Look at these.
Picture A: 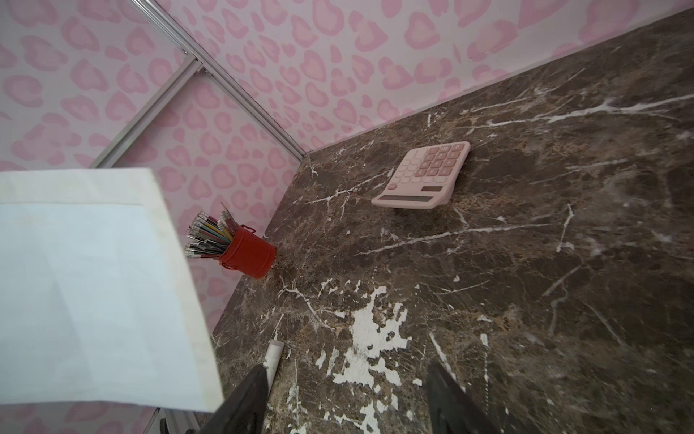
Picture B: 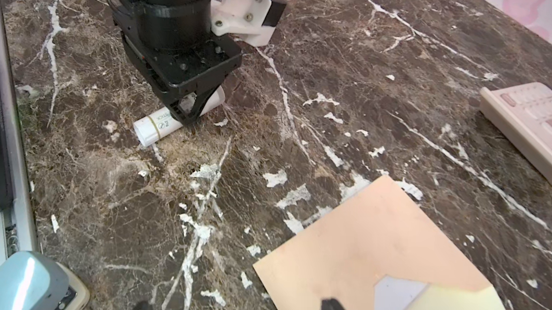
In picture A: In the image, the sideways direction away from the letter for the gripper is right.
